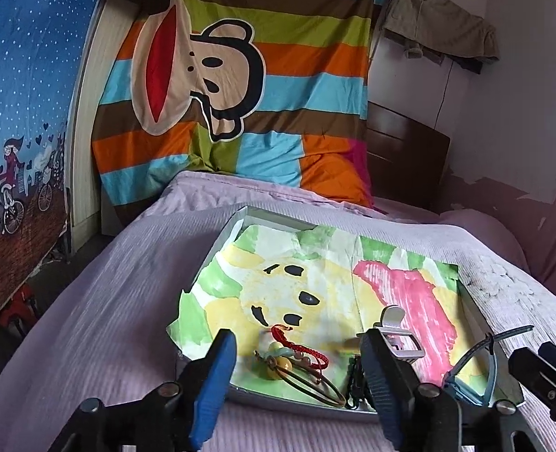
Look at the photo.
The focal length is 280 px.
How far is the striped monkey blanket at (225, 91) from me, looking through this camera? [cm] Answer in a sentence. Relative to the camera, the striped monkey blanket at (225, 91) sits at a depth of 120.6 cm.
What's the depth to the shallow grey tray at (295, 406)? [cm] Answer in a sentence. Relative to the camera, the shallow grey tray at (295, 406) sits at a depth of 15.0 cm.
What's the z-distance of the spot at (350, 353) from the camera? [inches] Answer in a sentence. The spot at (350, 353) sits 9.0 in from the camera.
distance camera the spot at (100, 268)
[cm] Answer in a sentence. The spot at (100, 268) appears at a camera distance of 31.1 cm.
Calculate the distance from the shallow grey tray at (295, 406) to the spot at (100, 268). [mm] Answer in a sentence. The real-world distance between the shallow grey tray at (295, 406) and the spot at (100, 268) is approximately 297 mm.
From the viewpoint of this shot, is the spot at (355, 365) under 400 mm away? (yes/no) Yes.
